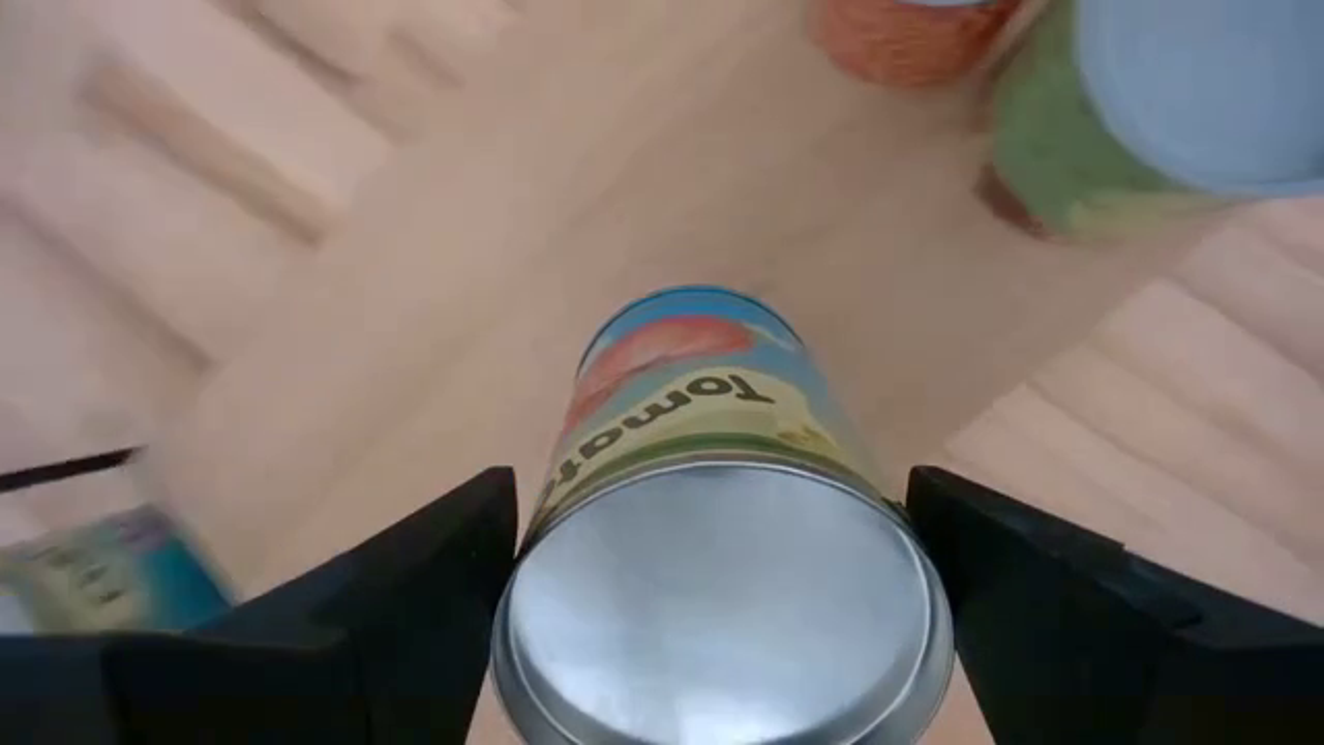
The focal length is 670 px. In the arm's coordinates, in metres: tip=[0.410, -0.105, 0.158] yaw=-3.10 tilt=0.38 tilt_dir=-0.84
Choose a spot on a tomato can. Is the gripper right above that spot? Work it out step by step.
Tomato can: at (714, 541)
Where the gripper would land: (722, 488)
Offset right in the image ≈ 0.002 m
Offset up in the image ≈ -0.002 m
Image right, in the arm's axes = (cos(yaw), sin(yaw)) = (cos(-3.10), sin(-3.10)) = (-0.999, -0.042)
Image up, in the arm's axes = (-sin(yaw), cos(yaw)) = (0.042, -0.999)
Move = offset right * image right + offset up * image up = 0.002 * (-0.999, -0.042) + (-0.002) * (0.042, -0.999) = (-0.002, 0.002) m
Goal = tip + move = (0.410, -0.105) + (-0.002, 0.002) = (0.408, -0.103) m
Length of the move = sqrt((-0.002)^2 + 0.002^2) = 0.003 m
Lined up (within 0.02 m)? 0.003 < 0.02, so yes
